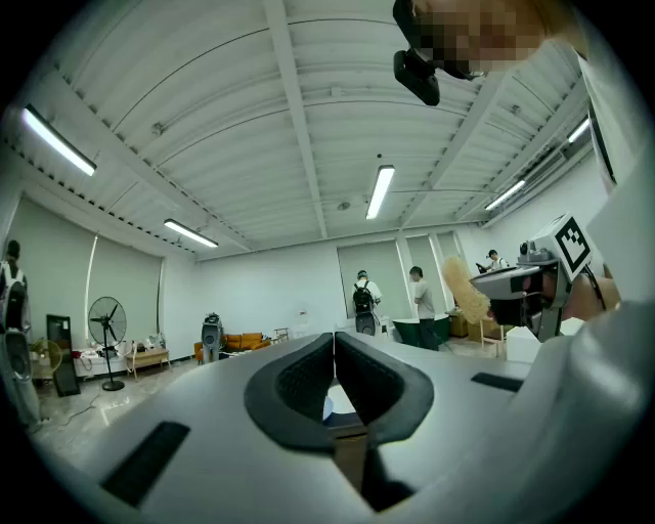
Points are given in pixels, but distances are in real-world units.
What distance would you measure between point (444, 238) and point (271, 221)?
446.6 centimetres

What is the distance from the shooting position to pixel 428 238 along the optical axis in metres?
3.803

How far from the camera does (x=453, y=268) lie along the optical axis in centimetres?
17.9

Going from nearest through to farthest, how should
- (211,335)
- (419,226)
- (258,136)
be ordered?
(258,136)
(211,335)
(419,226)

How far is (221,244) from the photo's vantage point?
10.928ft

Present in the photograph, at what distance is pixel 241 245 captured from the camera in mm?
3094

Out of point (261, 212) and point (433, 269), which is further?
point (433, 269)

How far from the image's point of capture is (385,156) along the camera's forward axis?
1665 millimetres

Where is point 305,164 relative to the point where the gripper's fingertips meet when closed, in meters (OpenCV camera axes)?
(-0.258, -1.060, 1.377)

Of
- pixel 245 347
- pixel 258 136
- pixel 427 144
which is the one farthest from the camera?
pixel 245 347

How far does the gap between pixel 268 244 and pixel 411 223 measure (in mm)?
3495

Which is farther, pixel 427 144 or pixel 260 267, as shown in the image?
pixel 260 267

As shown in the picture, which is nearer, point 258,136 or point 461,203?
point 258,136

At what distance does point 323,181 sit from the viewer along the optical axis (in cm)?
202.0

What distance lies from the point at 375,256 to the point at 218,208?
11.192 ft

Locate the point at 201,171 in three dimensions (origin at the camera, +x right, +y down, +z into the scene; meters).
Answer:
(-1.533, -1.046, 1.386)

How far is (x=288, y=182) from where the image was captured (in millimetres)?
1918

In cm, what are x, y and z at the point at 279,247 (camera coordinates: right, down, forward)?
(-120.4, -27.7, 368.0)

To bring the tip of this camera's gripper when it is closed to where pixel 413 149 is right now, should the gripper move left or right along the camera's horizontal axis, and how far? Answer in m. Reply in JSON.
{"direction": "right", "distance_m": 1.065}

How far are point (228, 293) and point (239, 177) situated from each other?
2.891 meters

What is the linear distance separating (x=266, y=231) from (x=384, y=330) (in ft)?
10.267

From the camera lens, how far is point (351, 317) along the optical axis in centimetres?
328.9

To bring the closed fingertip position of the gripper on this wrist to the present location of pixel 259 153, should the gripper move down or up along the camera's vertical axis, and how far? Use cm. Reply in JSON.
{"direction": "up", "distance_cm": 119.8}

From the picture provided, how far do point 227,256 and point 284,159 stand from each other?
3.201m

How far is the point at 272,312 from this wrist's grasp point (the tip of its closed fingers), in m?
3.591

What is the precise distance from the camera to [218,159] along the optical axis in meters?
1.321

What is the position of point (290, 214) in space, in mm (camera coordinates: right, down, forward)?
(-698, -794, 2671)
